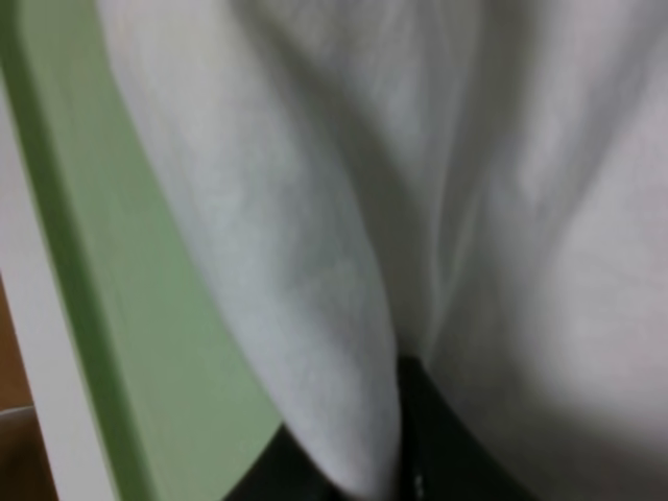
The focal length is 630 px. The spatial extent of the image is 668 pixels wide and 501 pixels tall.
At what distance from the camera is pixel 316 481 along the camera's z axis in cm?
8.3
